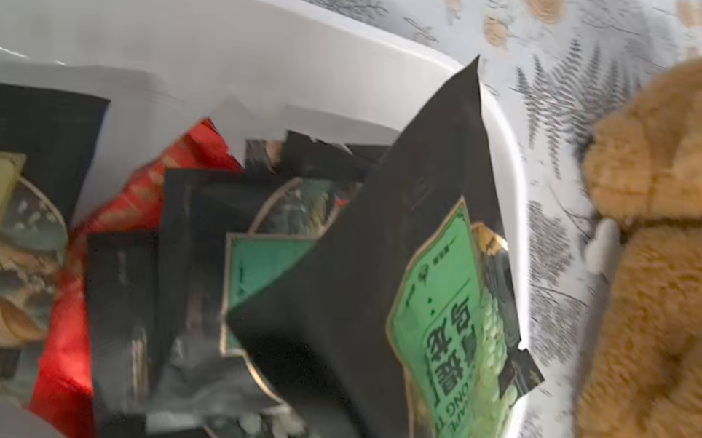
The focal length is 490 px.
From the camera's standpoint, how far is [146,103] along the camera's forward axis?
0.21 metres

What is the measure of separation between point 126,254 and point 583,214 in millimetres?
266

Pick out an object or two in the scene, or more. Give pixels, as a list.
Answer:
- green label [442,326]

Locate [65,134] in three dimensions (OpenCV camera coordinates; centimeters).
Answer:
(-9.1, -2.6, 17.1)

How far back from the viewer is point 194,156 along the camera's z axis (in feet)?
0.61

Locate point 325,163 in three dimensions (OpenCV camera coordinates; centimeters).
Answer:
(-0.9, -2.1, 19.8)

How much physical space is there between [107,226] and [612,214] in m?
0.28

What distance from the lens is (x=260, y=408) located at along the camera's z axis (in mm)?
176

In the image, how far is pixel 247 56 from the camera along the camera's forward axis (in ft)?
0.64

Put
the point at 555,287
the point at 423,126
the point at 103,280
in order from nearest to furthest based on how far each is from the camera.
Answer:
the point at 423,126 < the point at 103,280 < the point at 555,287

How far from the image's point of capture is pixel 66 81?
19.7 centimetres

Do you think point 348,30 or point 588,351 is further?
point 588,351

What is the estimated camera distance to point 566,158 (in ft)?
1.02

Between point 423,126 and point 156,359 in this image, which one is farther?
point 156,359

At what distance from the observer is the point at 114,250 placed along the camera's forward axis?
170 millimetres

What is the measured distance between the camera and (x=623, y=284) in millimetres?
279

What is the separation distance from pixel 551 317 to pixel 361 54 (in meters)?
0.19

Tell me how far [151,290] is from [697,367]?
0.833 ft
